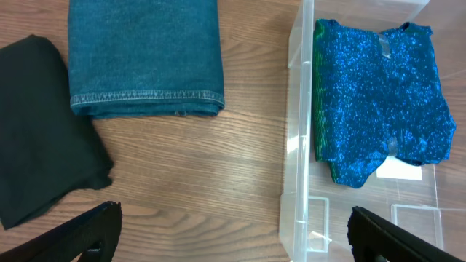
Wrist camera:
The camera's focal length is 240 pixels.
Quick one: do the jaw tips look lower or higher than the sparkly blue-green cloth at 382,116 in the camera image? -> The jaw tips are lower in the camera image.
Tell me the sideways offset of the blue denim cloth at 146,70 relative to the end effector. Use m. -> About 0.117 m left.
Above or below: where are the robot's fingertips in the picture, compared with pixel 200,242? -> In the picture, the robot's fingertips are above pixel 200,242.
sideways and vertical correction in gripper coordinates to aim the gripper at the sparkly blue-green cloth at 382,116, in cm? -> In gripper coordinates, pointing the fingers straight at the sparkly blue-green cloth at 382,116 calls for a shift of 21.2 cm right and 5.6 cm down.
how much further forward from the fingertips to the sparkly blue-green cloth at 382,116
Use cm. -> Roughly 24.1 cm ahead of the tips.
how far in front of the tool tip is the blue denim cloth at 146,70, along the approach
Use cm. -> I'd say 24.8 cm.
